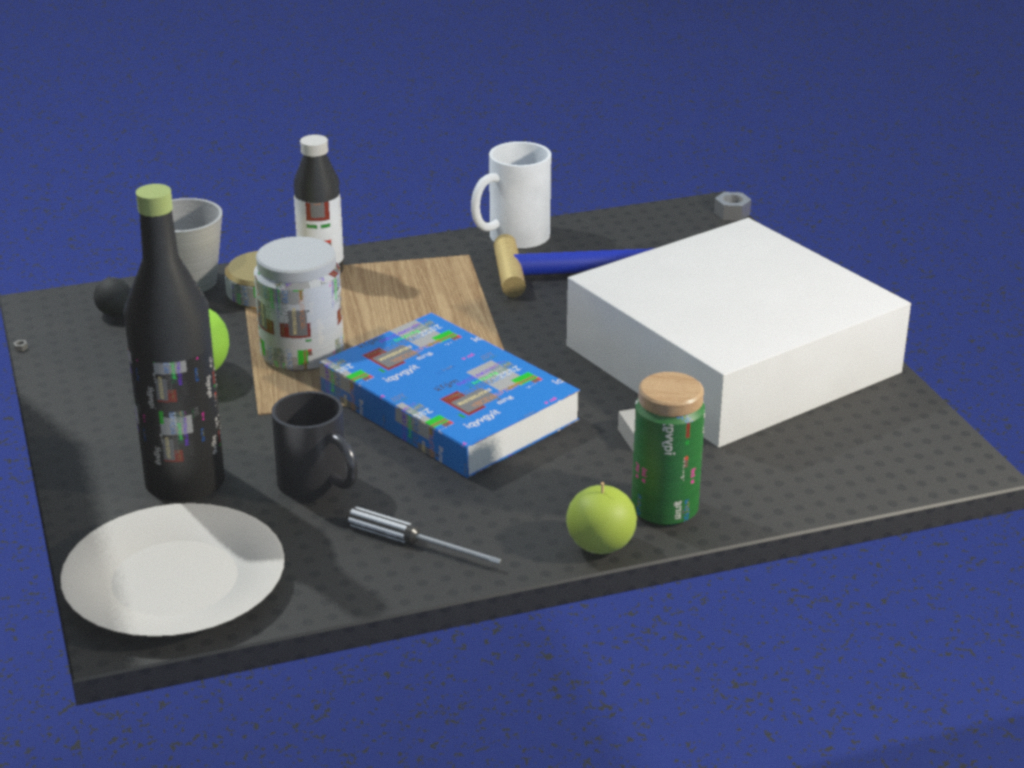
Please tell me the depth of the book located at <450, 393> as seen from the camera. 6 feet
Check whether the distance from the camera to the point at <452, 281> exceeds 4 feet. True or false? true
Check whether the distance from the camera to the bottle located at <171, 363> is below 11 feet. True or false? true
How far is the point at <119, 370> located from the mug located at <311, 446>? 1 foot
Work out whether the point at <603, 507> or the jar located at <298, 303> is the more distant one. the jar located at <298, 303>
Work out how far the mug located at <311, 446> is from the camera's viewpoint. 5 feet
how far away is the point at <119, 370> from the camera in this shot 6 feet
